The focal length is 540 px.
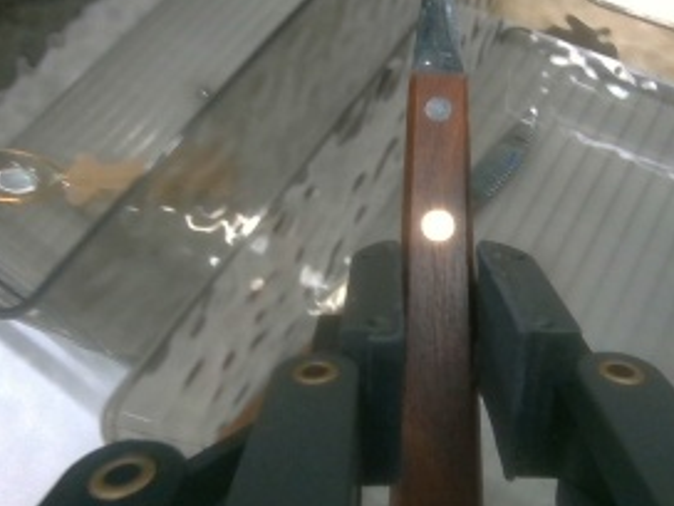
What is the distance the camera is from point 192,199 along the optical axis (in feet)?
0.678

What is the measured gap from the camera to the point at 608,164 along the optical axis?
0.239 metres

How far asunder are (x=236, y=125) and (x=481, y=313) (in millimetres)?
149

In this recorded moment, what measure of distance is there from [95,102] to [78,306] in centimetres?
16.2

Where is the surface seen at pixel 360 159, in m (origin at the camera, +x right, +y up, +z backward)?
(0.009, 0.036, -0.206)

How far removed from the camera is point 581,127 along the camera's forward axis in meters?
0.249

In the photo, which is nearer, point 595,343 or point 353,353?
point 353,353

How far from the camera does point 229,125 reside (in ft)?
0.668

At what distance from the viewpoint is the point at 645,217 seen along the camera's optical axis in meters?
0.225

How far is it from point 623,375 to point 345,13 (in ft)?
0.672

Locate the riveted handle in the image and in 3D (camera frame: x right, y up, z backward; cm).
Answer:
(437, 323), at (1.6, -1.1, -8.4)

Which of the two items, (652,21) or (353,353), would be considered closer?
(353,353)

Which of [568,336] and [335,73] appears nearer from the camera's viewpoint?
[568,336]

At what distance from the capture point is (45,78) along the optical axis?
30.2cm

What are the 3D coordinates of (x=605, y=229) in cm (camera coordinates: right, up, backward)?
(11.8, 1.0, -22.6)

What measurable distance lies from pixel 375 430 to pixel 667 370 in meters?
0.178

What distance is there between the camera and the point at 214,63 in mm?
304

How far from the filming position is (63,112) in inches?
12.07
